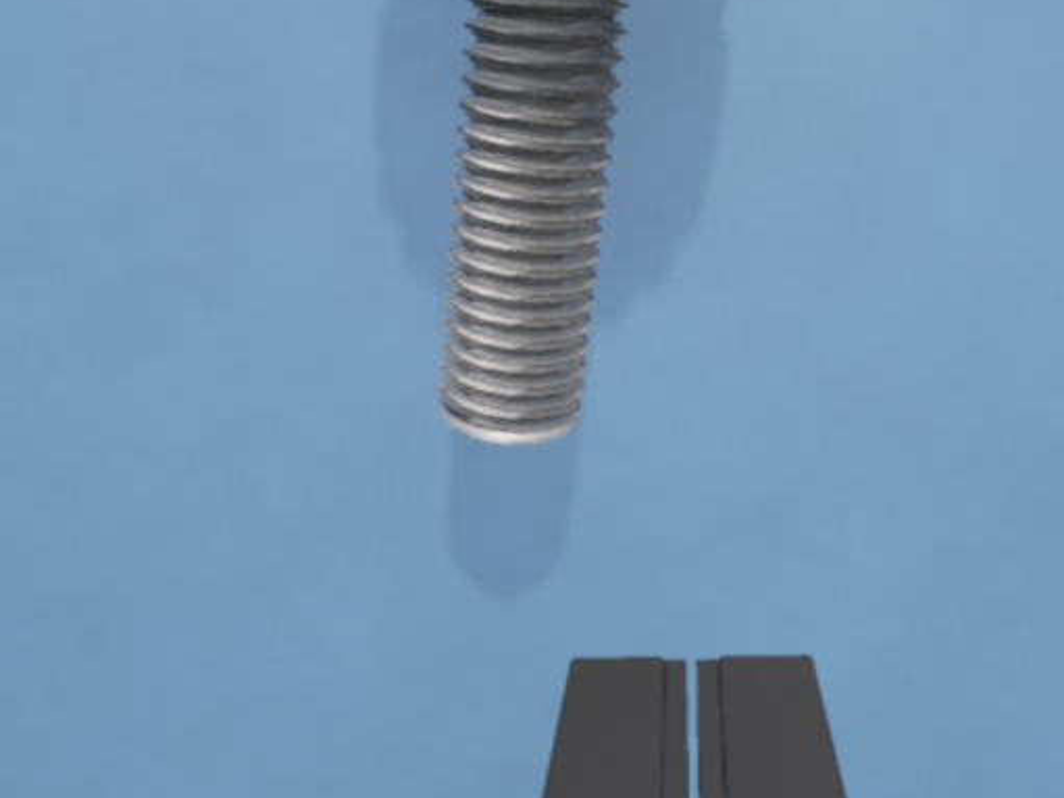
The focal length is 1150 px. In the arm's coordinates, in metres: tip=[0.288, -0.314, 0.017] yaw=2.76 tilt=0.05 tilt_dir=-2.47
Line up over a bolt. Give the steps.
Bolt: at (546, 61)
Spot straight below the gripper: (674, 399)
Gap right in the image: about -0.015 m
Gap up in the image: about 0.058 m
Image right, in the arm's axes = (cos(yaw), sin(yaw)) = (cos(2.76), sin(2.76)) = (-0.928, 0.372)
Image up, in the arm's axes = (-sin(yaw), cos(yaw)) = (-0.372, -0.928)
Move = gap right * image right + gap up * image up = -0.015 * (-0.928, 0.372) + 0.058 * (-0.372, -0.928) = (-0.008, -0.059) m
Goal = tip + move = (0.288, -0.314) + (-0.008, -0.059) = (0.280, -0.373) m
Distance to move = sqrt((-0.008)^2 + (-0.059)^2) = 0.060 m
Lined up already (within 0.02 m)? 0.060 >= 0.02, so no
